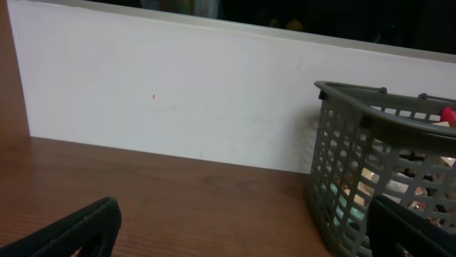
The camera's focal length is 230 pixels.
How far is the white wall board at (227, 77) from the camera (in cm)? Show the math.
Real size ≈ 35.2 cm
Edge pixels: (216, 160), (234, 32)
Size in pixels = √((234 - 216)² + (160 - 32)²) = 129 px
Depth = focal length × real size / size in pixels = 230 × 35.2 / 129 = 62.8 cm
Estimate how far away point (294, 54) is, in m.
0.576
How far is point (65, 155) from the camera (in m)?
0.605
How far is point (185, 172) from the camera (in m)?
0.602
